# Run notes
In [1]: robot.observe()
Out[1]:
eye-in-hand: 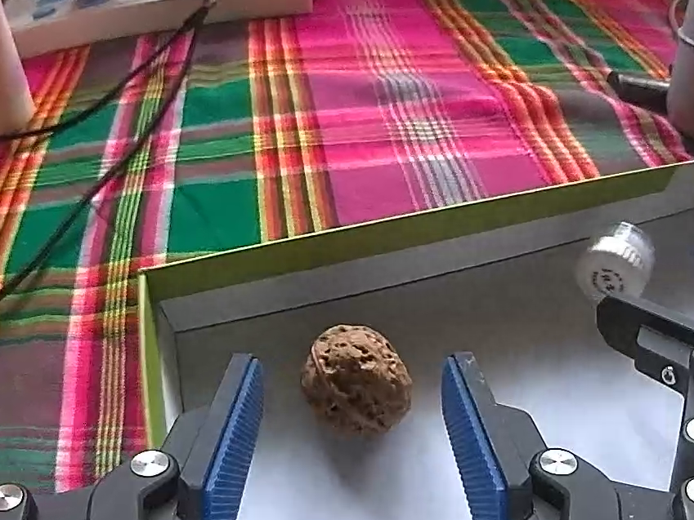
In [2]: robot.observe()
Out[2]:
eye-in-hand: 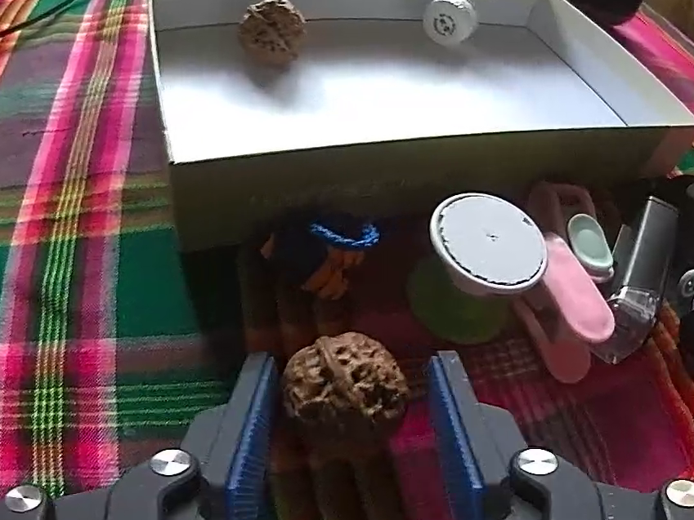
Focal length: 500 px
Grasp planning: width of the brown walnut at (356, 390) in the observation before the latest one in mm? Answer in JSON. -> {"estimate_mm": 28}
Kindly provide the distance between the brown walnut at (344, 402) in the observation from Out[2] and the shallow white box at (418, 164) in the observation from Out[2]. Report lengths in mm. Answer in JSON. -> {"estimate_mm": 77}
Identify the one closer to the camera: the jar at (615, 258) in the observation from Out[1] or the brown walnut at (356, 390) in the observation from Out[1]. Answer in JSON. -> {"estimate": "brown walnut"}
